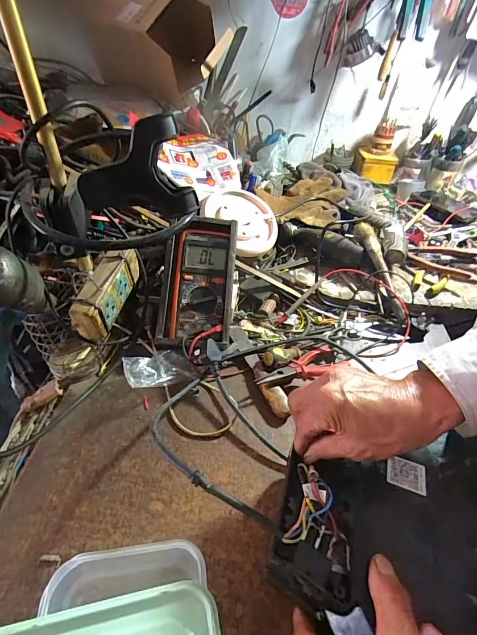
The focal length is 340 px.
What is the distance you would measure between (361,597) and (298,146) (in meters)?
0.935

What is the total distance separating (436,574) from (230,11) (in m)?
0.949

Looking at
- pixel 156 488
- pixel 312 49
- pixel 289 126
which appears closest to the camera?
pixel 156 488

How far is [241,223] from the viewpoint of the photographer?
2.017 feet

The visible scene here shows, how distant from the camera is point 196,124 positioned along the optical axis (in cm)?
71.5

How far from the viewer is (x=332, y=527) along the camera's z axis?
30.2cm

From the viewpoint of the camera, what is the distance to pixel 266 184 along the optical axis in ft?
2.373

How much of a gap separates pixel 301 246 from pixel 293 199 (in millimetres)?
143

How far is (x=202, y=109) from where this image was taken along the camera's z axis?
0.701m

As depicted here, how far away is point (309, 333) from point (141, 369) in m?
0.276

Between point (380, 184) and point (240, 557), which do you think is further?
point (380, 184)

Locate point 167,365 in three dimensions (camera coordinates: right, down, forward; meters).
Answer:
(-0.101, 0.067, 0.474)

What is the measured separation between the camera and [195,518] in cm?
36.0

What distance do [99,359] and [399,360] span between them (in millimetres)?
466

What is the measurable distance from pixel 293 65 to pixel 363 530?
921mm

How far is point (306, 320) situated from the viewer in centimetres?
58.8

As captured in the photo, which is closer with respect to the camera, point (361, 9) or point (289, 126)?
point (361, 9)

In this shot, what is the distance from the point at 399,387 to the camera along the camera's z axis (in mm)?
299

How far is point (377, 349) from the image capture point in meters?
0.563

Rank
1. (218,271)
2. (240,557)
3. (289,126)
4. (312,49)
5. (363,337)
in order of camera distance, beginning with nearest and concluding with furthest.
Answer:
(240,557) → (218,271) → (363,337) → (312,49) → (289,126)

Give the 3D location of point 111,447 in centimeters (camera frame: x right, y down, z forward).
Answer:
(-15.1, 15.2, 40.0)

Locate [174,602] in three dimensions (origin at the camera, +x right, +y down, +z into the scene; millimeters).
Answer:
(-49, 216, 264)

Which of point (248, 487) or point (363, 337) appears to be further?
point (363, 337)
